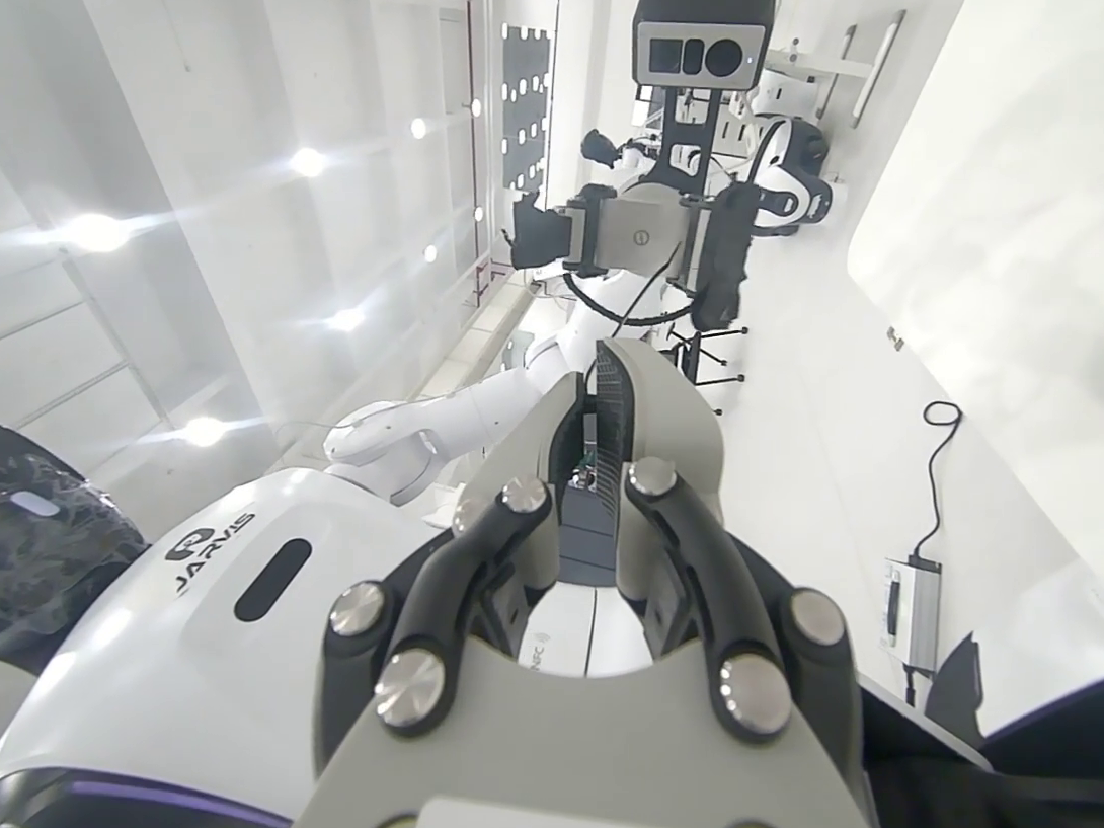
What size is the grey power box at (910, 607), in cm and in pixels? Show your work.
Actual size ≈ 24.9 cm
Opposite edges: (908, 666), (912, 565)
Apparent size = sqrt((912 - 908)^2 + (666 - 565)^2) = 101 px
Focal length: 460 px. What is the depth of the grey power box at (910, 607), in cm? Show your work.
Depth = focal length * actual size / apparent size = 460 * 24.9 / 101 = 113.4 cm
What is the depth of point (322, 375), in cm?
528.3
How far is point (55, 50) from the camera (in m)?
3.077
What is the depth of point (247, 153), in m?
4.176
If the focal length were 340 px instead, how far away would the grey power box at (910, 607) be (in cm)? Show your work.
Depth = focal length * actual size / apparent size = 340 * 24.9 / 101 = 83.8 cm
